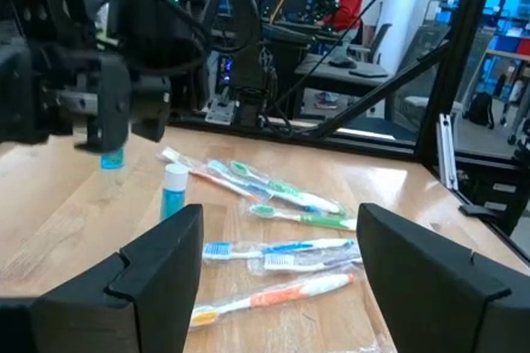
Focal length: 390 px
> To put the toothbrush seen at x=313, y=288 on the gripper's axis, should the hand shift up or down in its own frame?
Shift down.
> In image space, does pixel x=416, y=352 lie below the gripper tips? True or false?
True.
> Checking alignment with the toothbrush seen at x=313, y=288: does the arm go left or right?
Right, as far as I can tell.
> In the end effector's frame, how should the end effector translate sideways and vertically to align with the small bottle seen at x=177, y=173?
Shift 73 mm left and 90 mm down.
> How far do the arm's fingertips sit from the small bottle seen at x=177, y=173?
I estimate 265 mm.
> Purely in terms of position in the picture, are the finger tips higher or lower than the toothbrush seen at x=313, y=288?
The finger tips are higher in the picture.
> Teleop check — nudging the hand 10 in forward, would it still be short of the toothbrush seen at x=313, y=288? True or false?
False.
